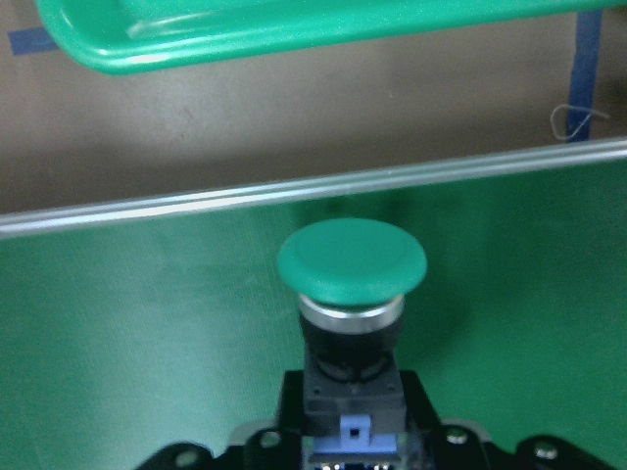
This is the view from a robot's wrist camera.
what is distance between point (89, 302) and point (70, 289)
I need it in millimeters. Roughly is fine. Reply in plain English.
About 8 mm.

How much distance lies between point (17, 186) and the green button at (352, 258), point to point? I need it in millimeters. Roughly is fine. Reply in plain English.
I get 188 mm.

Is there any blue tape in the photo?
Yes, there is.

Could you tell me how far apart point (188, 411) and point (376, 369) really are? I need it in millimeters. Roughly is fine. Reply in plain English.
About 87 mm.

From where this photo was taken, how far away is point (70, 289)? I need it in millimeters. Roughly is fine. Reply in plain English.
Depth: 165 mm.

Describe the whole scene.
A green push button with a silver ring and a black base points away from the camera, with dark gripper parts around its lower end. Behind it is a green surface bordered by a metallic strip. Beyond the strip is a brownish surface with pieces of blue tape, a loose pale string and the edge of a shiny green plastic tray.

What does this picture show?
A green mushroom-shaped push button with a metal collar and a black body is in front of the gripper, above a green surface, with part of a green plastic tray at the top.

